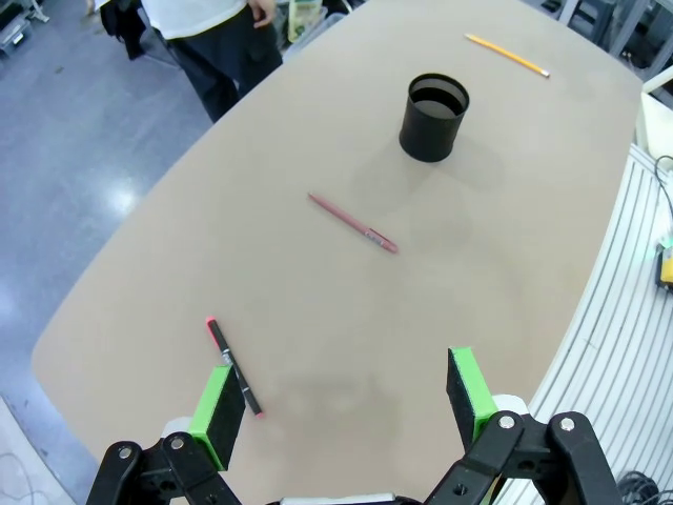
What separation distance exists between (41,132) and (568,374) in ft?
9.224

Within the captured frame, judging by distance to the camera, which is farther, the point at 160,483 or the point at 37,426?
the point at 37,426

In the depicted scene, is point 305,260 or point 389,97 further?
point 389,97

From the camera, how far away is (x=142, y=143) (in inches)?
67.41

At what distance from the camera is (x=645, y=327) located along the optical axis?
0.570 m

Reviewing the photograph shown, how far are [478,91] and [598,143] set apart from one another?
0.240 metres

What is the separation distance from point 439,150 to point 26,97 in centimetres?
303.8

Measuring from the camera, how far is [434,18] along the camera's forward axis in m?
0.649

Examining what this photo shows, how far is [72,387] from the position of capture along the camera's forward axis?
0.432 meters

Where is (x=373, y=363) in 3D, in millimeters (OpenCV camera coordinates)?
(41, 122, 444)

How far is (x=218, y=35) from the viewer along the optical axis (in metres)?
0.900

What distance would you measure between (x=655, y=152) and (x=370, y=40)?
853mm

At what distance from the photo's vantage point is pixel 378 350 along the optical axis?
0.449 m

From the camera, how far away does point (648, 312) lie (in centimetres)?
57.8

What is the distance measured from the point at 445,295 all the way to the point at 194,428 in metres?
0.408

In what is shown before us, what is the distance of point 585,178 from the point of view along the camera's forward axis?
525 millimetres

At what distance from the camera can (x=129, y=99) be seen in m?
1.832

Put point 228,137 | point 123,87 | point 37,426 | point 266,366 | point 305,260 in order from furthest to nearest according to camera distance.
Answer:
point 123,87, point 37,426, point 228,137, point 305,260, point 266,366

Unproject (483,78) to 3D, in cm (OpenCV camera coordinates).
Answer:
(25.5, -32.4, 59.2)

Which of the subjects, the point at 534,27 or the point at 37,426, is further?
the point at 37,426

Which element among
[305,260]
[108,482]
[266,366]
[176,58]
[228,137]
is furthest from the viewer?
[176,58]

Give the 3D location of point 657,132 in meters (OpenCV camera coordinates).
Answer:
(0.961, -0.389, 0.814)

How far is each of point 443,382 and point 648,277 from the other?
21.63 inches
